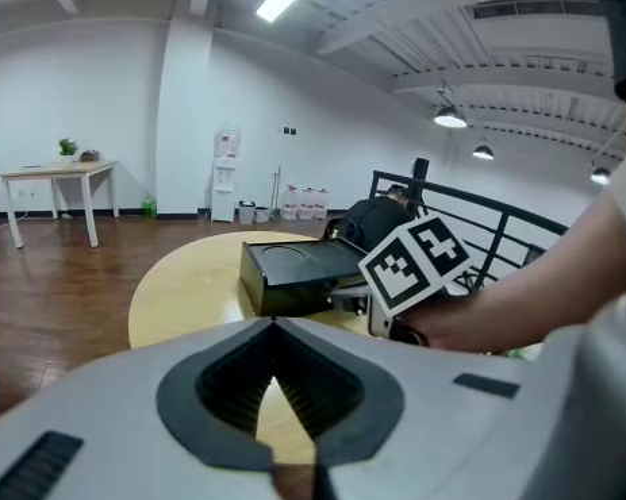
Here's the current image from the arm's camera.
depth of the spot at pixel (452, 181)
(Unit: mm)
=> 5033 millimeters
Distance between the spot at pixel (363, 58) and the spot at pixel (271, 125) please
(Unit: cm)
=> 212.4 centimeters
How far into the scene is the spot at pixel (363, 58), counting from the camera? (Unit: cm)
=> 262.5 centimeters
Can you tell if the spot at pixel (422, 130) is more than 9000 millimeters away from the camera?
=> no
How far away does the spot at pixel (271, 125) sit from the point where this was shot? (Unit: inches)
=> 98.5 inches
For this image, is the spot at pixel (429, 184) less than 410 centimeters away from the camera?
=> yes
